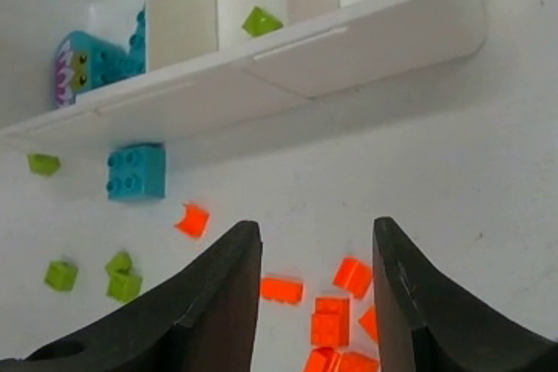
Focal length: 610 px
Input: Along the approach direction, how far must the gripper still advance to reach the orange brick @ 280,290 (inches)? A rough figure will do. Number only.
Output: 3
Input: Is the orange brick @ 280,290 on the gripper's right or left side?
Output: left
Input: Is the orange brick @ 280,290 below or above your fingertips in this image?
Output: below
